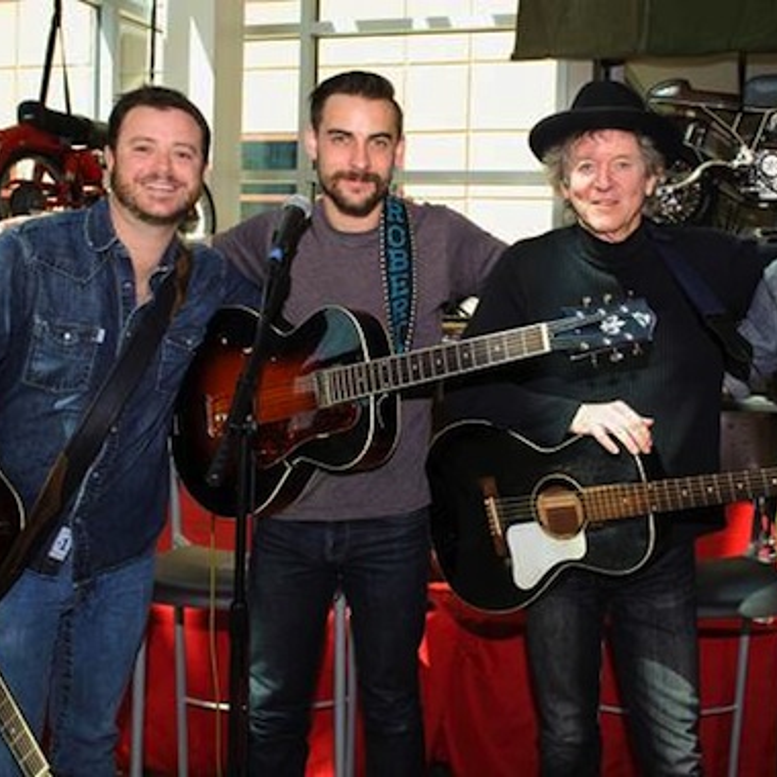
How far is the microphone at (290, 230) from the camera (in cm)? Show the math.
Edges: (302, 196), (278, 265)
Actual size across the view ≈ 13.1 cm
Size in pixels = √((302 − 278)² + (265 − 196)²) = 73 px
Focal length ≈ 1100 px
Distance = focal length × actual size / size in pixels = 1100 × 13.1 / 73 = 197.4 cm
